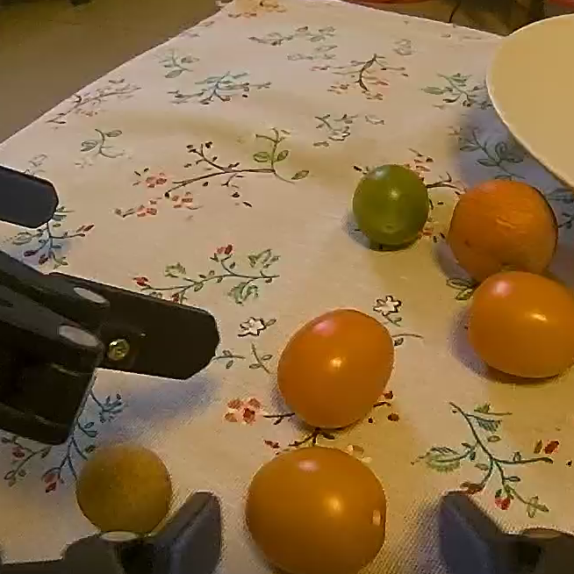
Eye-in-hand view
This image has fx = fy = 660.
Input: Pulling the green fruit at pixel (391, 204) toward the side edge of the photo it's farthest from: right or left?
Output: left
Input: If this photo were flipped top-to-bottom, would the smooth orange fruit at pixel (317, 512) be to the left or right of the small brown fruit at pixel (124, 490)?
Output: right
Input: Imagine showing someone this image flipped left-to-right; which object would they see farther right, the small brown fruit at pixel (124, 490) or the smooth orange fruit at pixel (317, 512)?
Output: the small brown fruit
